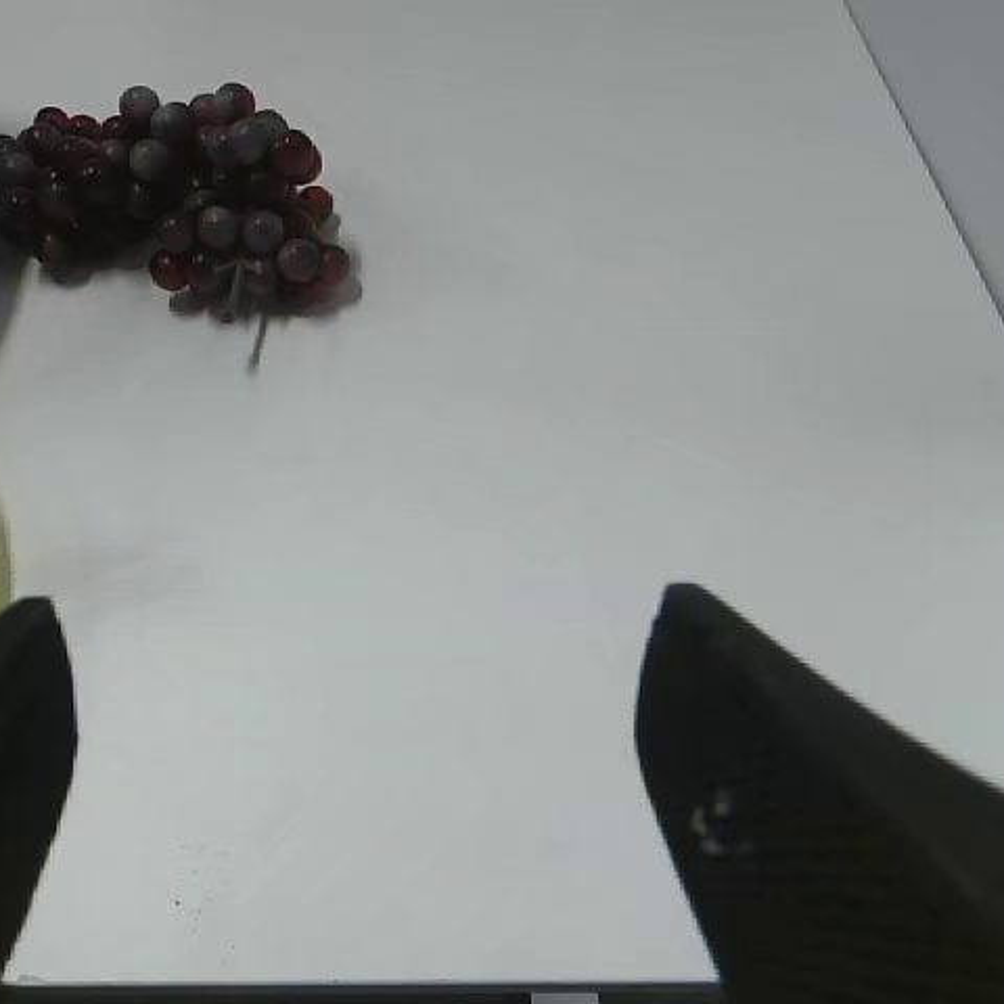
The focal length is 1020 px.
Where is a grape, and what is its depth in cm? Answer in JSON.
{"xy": [176, 201], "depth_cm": 45.2}
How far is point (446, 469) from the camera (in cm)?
39.7
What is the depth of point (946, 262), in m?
0.459
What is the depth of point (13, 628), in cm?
10.7
